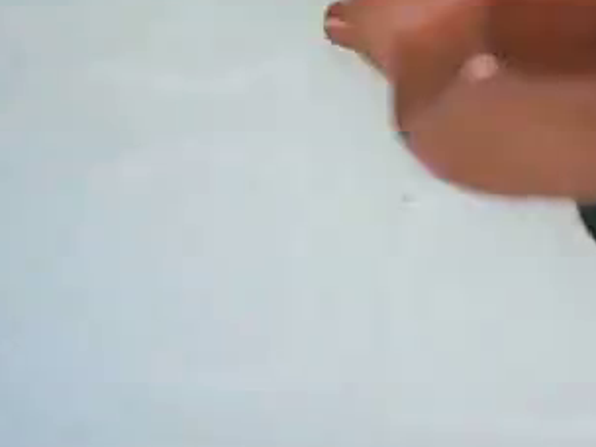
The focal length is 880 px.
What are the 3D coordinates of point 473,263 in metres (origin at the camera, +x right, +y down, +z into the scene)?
(0.068, 0.016, 0.345)

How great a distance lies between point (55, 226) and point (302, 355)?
0.357 ft

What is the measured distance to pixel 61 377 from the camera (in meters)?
0.329

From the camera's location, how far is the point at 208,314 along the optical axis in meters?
0.348

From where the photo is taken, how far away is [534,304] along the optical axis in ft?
1.101

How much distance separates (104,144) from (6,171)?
0.039 m

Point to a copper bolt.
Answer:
(544, 57)

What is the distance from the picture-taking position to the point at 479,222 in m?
0.346

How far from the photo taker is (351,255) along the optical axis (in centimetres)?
35.8

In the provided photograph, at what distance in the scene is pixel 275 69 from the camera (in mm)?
373

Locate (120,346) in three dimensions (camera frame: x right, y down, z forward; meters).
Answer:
(-0.067, 0.046, 0.338)

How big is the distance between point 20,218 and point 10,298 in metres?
0.032

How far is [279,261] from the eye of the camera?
357 millimetres

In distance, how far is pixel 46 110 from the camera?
0.359m

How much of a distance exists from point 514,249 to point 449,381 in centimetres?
5.7
